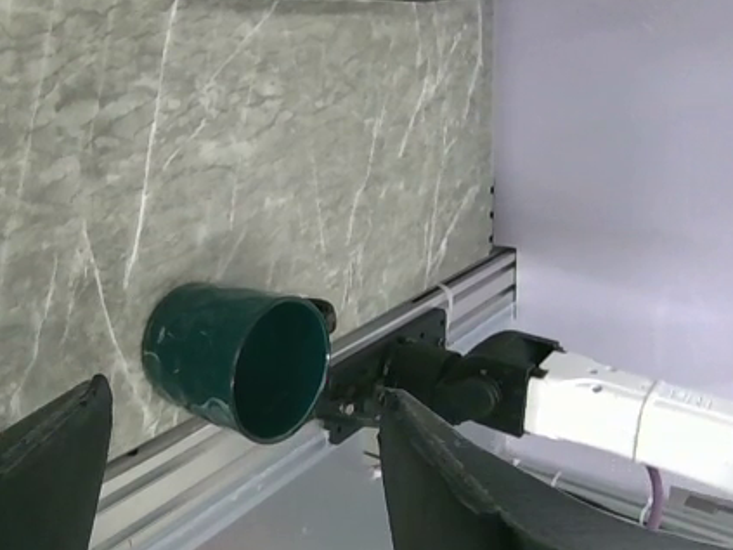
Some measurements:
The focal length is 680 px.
For alignment with the dark teal green cup, the direction of travel is left.
The forward offset of the dark teal green cup from the gripper's fingertips along the gripper's pointing direction is 13.9 cm.
